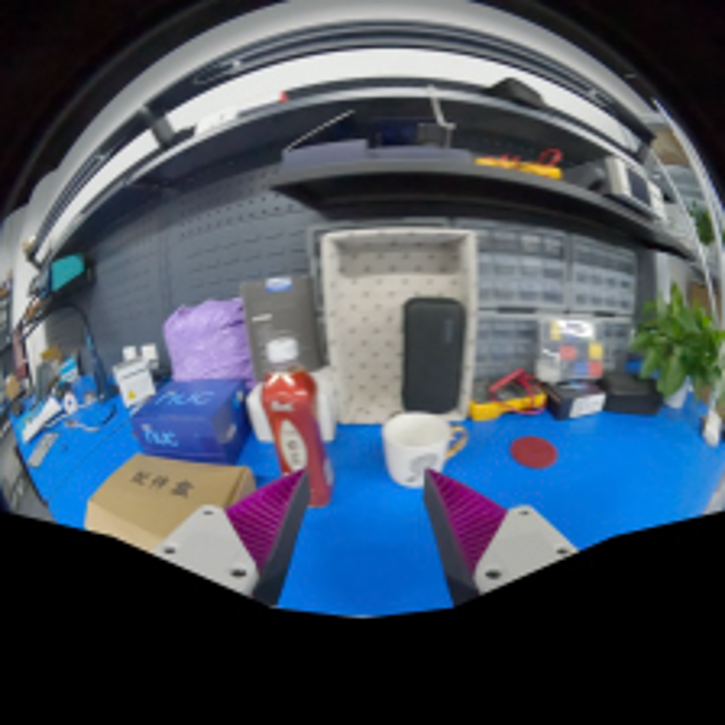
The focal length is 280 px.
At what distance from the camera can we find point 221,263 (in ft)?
2.359

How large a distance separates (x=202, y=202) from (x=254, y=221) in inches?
8.49

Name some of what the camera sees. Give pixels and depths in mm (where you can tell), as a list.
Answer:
- purple bag [211, 341]: 525 mm
- red bottle [296, 425]: 295 mm
- cardboard box [169, 496]: 265 mm
- blue table [600, 480]
- red disc [532, 454]: 389 mm
- white cup [419, 448]

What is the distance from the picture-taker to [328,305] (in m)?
0.465

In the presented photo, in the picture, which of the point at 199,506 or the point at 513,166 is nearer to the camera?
the point at 199,506

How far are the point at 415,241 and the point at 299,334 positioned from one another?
0.279m

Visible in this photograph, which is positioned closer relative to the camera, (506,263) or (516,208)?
(506,263)

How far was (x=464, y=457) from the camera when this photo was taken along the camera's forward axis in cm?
41.6

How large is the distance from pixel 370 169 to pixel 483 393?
452 millimetres

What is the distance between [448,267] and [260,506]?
1.665ft

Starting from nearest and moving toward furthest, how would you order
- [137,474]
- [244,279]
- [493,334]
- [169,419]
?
[137,474] < [169,419] < [493,334] < [244,279]

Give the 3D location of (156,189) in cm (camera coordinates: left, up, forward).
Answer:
(70.6, 58.4, 61.0)

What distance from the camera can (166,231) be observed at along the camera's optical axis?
0.688 m

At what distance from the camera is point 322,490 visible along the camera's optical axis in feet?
1.092

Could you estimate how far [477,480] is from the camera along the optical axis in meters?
0.363

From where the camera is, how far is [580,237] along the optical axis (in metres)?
0.449

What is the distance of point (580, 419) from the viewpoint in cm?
45.5

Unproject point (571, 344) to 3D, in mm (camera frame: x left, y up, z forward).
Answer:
(-448, 35, 490)
